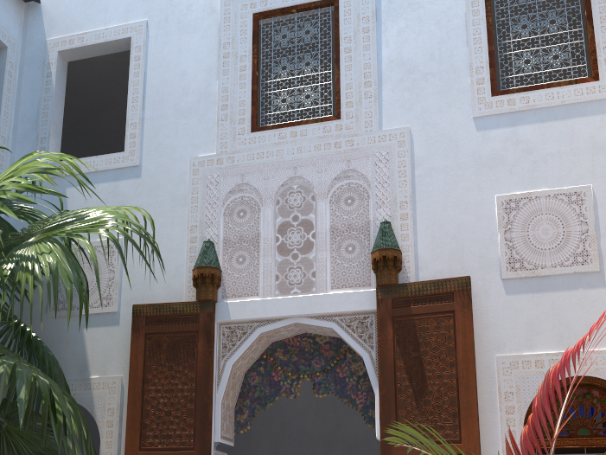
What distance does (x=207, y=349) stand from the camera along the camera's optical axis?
487cm

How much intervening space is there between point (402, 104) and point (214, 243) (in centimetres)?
156

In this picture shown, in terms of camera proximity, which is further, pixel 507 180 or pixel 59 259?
pixel 507 180

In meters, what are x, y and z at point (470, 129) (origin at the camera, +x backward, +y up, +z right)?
(-5.07, 0.62, 1.07)

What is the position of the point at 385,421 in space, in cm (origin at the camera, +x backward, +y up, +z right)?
(-440, -115, 50)

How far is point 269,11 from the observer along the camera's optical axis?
5838 millimetres

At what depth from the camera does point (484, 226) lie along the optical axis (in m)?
4.79

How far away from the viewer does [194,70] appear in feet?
19.1

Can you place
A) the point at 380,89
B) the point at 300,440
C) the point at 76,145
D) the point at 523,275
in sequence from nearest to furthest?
the point at 523,275, the point at 380,89, the point at 300,440, the point at 76,145

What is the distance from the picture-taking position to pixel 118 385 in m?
5.02

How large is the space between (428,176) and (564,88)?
38.6 inches

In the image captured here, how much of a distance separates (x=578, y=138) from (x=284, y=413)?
4.02 metres

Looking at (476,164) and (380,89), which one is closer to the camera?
(476,164)

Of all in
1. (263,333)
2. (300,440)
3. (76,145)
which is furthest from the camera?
(76,145)

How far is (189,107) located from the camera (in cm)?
571

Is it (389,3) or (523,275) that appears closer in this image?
(523,275)

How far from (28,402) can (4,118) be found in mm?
2577

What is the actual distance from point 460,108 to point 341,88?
32.5 inches

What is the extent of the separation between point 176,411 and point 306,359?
0.93 meters

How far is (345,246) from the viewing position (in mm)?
4971

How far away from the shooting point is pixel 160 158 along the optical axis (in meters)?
5.61

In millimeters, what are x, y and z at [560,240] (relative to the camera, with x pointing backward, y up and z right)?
(-4629, -88, 1539)

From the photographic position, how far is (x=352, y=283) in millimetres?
4868
